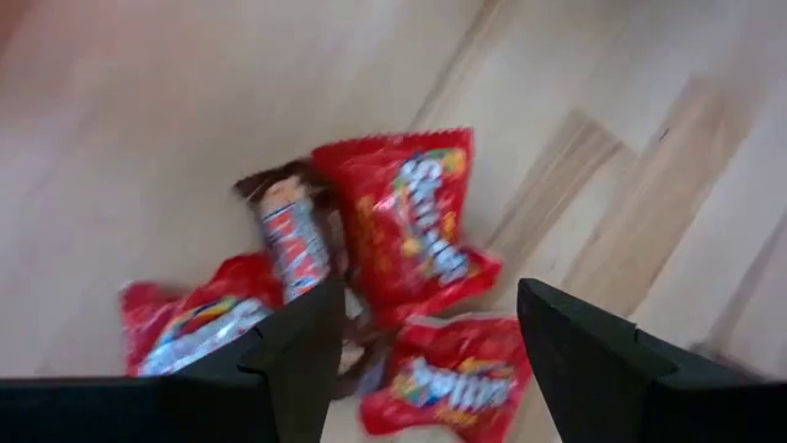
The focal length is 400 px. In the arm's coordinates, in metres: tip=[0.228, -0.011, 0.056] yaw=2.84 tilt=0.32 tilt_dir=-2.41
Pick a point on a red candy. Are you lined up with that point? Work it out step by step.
Red candy: at (458, 371)
Going straight down, the gripper lands at: (403, 266)
Offset right in the image ≈ 0.022 m
Offset up in the image ≈ -0.044 m
Image right, in the arm's axes = (cos(yaw), sin(yaw)) = (cos(2.84), sin(2.84)) = (-0.955, 0.297)
Image up, in the arm's axes = (-sin(yaw), cos(yaw)) = (-0.297, -0.955)
Move = offset right × image right + offset up × image up = 0.022 × (-0.955, 0.297) + (-0.044) × (-0.297, -0.955) = (-0.008, 0.049) m
Target = tip + move = (0.228, -0.011) + (-0.008, 0.049) = (0.220, 0.038) m
Length of the move = √((-0.008)² + 0.049²) = 0.050 m
Lined up (within 0.02 m)? 0.050 ≥ 0.02, so no
